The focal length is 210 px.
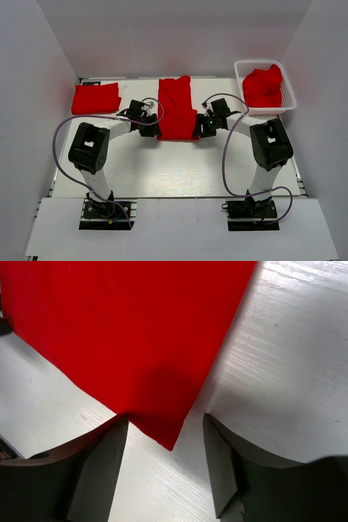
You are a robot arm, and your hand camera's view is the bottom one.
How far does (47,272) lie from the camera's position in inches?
6.67

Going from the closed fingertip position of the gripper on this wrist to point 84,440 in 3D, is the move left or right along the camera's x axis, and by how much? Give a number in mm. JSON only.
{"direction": "left", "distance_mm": 33}

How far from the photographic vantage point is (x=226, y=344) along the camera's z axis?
0.412ft

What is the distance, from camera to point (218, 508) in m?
0.10

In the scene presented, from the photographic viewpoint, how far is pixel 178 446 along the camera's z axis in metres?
0.18

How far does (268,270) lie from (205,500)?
174mm

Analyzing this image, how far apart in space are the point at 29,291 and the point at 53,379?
3.65 inches

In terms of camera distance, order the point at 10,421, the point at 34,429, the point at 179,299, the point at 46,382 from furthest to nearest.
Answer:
the point at 10,421
the point at 34,429
the point at 46,382
the point at 179,299

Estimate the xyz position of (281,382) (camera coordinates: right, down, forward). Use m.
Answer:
(0.059, -0.007, 0.117)

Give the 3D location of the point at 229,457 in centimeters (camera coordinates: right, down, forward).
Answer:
(2.1, 2.4, 8.3)

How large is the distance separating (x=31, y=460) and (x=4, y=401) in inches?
14.73

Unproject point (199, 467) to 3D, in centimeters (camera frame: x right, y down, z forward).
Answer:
(2.0, 5.9, 17.3)

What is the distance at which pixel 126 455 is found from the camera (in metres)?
0.22

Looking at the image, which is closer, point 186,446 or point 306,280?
point 306,280

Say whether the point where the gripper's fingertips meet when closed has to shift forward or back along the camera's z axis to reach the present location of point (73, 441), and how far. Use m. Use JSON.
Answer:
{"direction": "back", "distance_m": 0.057}

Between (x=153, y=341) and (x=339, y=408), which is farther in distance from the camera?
(x=153, y=341)

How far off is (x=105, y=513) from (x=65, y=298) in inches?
6.34

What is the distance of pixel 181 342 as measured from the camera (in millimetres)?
131

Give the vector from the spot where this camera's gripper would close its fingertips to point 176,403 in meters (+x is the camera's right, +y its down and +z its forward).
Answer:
(0.008, -0.010, 0.002)

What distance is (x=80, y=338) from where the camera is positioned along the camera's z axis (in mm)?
180

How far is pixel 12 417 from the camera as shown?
1.179ft

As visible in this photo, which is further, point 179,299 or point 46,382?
point 46,382

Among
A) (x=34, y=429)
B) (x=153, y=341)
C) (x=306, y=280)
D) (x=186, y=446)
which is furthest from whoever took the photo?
(x=34, y=429)

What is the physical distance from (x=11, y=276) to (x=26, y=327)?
4.7 cm

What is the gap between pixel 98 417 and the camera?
0.730ft

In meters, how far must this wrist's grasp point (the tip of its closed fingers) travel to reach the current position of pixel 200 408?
0.03

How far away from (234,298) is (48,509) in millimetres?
119
